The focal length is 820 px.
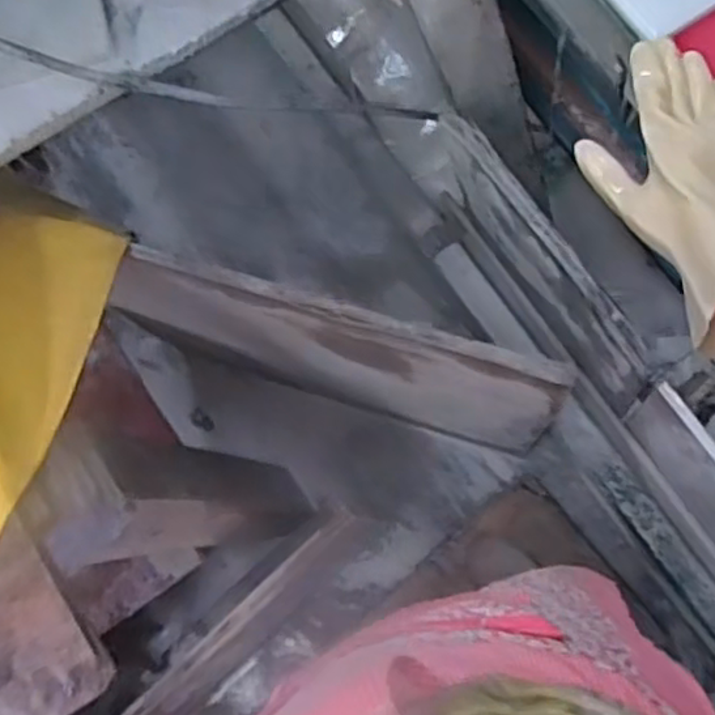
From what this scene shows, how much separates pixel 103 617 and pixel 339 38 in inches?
40.26

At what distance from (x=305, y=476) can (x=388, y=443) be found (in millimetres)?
150

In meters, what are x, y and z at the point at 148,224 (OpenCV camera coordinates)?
(-0.344, -0.226, 1.413)

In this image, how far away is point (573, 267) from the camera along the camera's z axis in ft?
2.235

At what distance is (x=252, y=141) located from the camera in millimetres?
1455

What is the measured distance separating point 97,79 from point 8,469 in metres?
0.307

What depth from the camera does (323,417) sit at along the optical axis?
127.8cm

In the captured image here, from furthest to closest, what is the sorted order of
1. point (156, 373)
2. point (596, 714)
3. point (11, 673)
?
point (156, 373) > point (11, 673) > point (596, 714)

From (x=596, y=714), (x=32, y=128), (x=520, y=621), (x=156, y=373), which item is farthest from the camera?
(x=156, y=373)

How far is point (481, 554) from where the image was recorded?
1214 mm

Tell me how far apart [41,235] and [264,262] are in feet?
2.152

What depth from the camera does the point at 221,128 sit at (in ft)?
4.820

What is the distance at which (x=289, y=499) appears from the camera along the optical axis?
1262mm

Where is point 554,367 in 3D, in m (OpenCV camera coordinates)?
(0.163, 0.008, 0.657)

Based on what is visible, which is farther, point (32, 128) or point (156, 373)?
point (156, 373)

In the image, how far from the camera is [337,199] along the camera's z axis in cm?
134.2

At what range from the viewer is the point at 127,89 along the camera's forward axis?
2.170 feet

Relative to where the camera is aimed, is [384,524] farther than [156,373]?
No

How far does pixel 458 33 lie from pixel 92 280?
36.7 cm

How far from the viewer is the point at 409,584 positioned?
48.46 inches

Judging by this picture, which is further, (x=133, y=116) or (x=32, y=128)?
(x=133, y=116)

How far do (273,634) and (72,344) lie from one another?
2.486 feet

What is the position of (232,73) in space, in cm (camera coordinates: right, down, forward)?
(-20.9, -48.4, 140.0)
